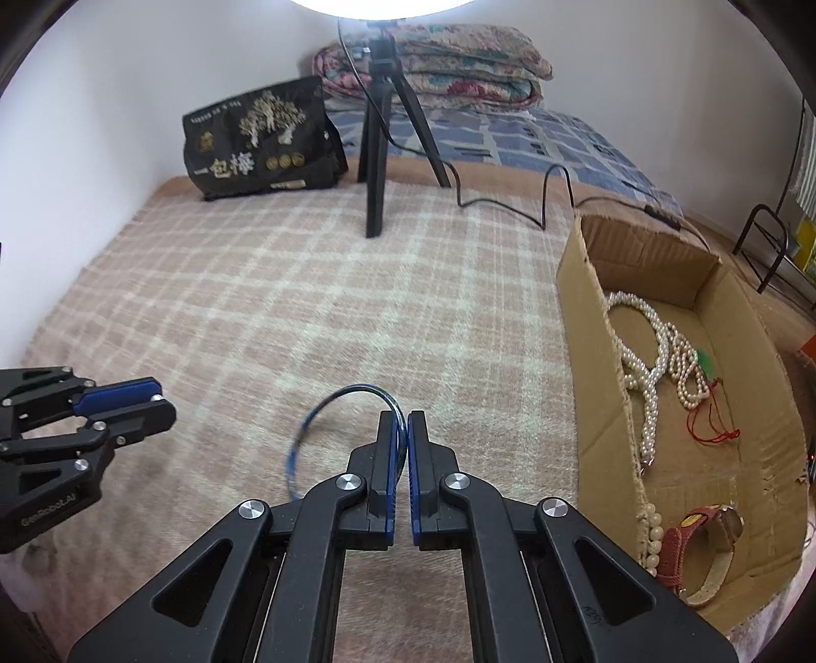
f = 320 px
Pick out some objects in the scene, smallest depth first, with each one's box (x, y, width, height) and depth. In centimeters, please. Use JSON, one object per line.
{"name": "black tripod", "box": [358, 35, 93, 203], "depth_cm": 21.3}
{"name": "black packaging bag", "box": [183, 76, 165, 123], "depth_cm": 30.5}

